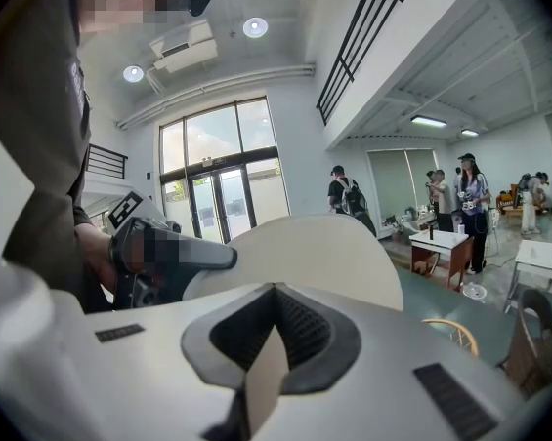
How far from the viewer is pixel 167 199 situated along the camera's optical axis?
352.8 centimetres

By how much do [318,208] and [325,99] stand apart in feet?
8.624

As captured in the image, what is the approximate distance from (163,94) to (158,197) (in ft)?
10.133

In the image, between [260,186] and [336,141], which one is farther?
[260,186]

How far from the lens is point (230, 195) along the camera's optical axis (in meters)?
3.593

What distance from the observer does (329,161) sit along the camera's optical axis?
3365 mm

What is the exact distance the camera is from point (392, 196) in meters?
3.610

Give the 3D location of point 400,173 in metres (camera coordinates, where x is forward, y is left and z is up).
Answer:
(3.579, -3.762, 1.371)

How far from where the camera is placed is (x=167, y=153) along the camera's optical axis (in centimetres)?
345.6

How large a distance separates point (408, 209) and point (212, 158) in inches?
231.50

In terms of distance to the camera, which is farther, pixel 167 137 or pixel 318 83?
pixel 167 137

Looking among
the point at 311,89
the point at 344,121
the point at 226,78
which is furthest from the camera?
the point at 311,89

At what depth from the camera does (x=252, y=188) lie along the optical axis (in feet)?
11.805

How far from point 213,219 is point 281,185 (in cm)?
194.5

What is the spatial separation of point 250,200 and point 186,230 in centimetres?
194.0

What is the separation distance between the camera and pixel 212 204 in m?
3.586

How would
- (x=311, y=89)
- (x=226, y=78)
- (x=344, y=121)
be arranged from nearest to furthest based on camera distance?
(x=344, y=121), (x=226, y=78), (x=311, y=89)

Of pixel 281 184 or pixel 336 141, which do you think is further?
pixel 281 184

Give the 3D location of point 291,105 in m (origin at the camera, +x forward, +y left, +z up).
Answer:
(3.212, -0.426, 2.982)

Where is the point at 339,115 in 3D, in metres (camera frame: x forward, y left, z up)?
(2.221, -1.182, 1.909)

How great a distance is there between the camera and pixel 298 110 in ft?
10.593

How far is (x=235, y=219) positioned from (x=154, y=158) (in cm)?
296.4

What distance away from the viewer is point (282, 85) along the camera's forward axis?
10.305 feet
